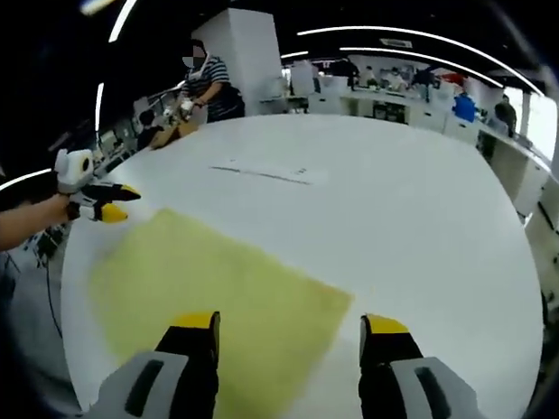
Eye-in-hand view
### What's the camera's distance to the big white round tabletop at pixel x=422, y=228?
19.6 cm

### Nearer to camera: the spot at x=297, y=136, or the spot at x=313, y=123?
The spot at x=297, y=136

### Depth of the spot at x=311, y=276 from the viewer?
18.0 cm

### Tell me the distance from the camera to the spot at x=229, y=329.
14.0 cm

